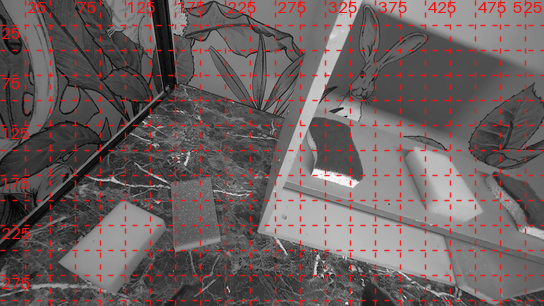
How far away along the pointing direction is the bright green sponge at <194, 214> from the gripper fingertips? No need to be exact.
around 22 centimetres

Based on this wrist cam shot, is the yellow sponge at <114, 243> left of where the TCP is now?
yes

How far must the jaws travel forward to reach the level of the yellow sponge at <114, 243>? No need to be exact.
around 15 centimetres

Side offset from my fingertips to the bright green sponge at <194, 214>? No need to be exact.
left: 13 centimetres

